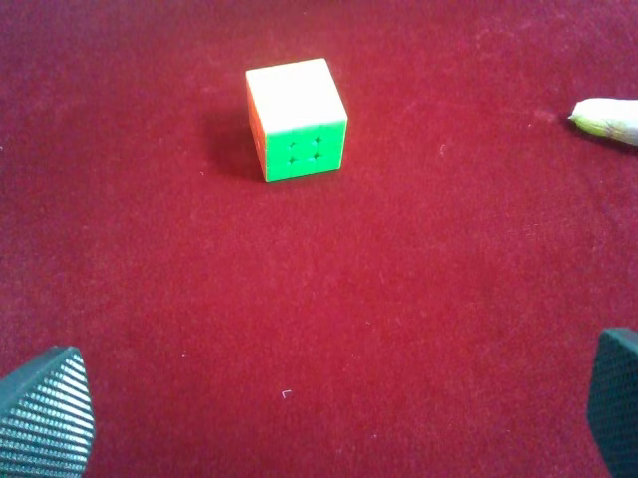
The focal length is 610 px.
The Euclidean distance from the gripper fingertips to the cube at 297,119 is 29.3 centimeters.
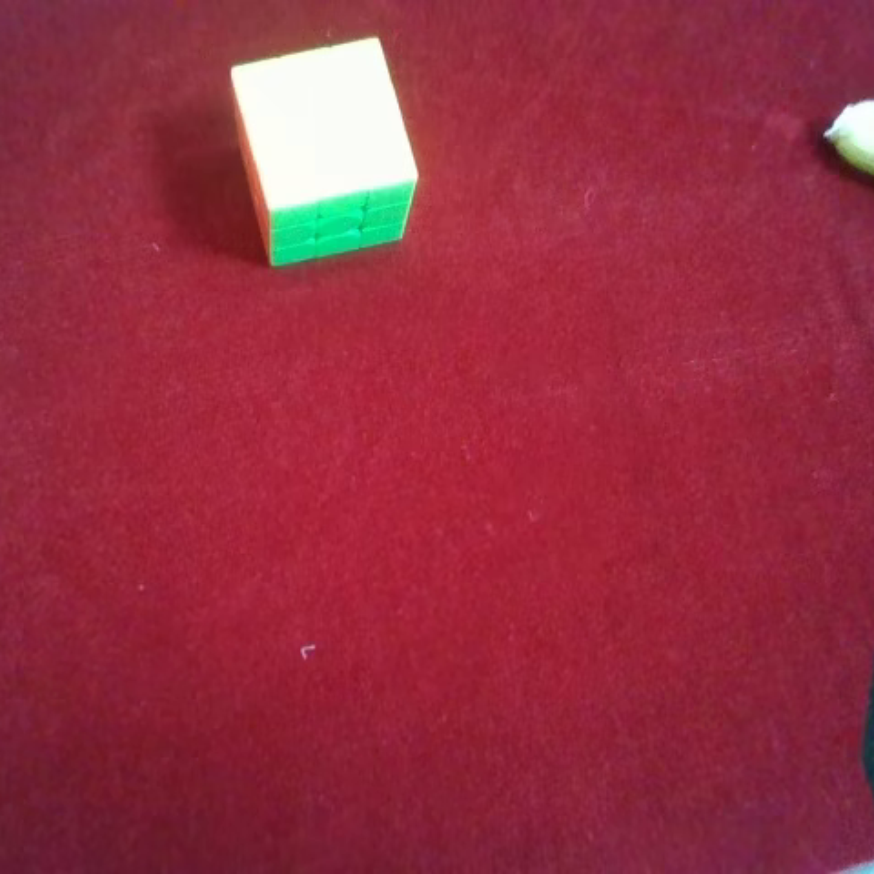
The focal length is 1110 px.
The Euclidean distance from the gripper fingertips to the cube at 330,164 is 30.5 centimeters.
